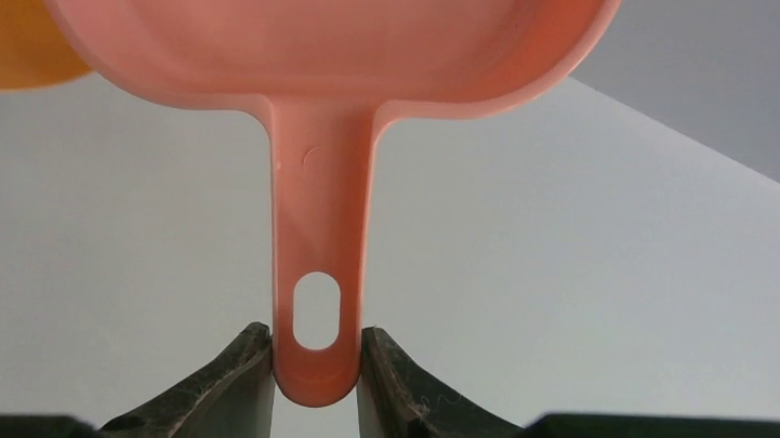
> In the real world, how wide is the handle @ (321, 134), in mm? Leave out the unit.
24
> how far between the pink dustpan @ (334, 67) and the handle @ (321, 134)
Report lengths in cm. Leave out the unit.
2.8
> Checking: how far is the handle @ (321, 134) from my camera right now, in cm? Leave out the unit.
11.7
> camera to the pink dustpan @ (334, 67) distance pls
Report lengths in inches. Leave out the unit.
5.2
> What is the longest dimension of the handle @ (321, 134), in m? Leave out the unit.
0.082
